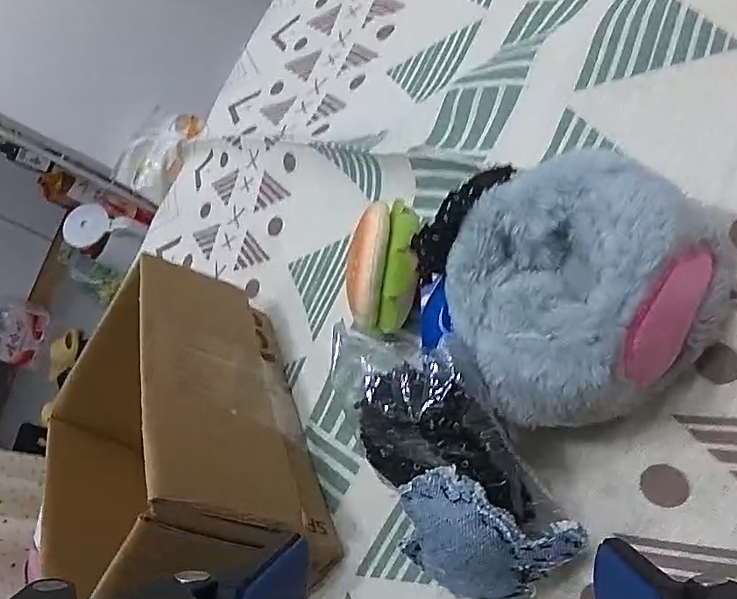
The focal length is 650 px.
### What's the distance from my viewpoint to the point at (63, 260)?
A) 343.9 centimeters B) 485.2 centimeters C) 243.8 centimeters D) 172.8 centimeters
C

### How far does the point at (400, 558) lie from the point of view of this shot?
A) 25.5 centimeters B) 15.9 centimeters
A

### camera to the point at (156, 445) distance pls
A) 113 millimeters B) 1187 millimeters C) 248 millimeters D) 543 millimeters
C

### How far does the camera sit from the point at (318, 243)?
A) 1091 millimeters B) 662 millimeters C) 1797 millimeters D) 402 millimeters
D

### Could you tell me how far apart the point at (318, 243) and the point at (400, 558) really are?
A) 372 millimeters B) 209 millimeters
B

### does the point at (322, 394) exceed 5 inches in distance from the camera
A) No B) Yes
B

